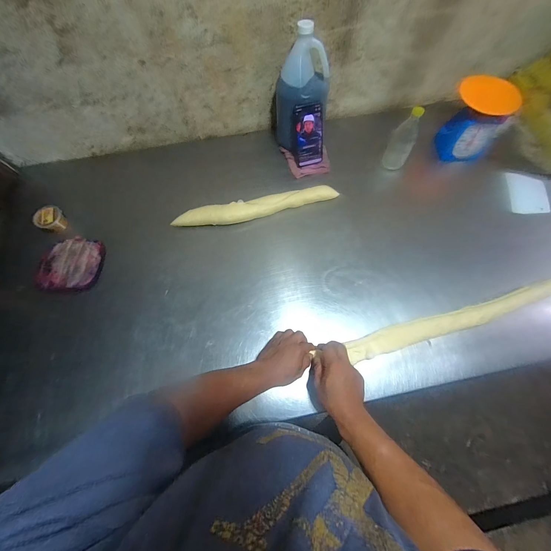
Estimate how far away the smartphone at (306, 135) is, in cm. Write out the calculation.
Edge pixels: (308, 103), (308, 166)
Real size across the line of sight ~ 18.0 cm
Apparent size = 166 - 103 = 63 px
Focal length ~ 260 px
Depth = focal length * real size / apparent size = 260 * 18.0 / 63 = 74.3 cm
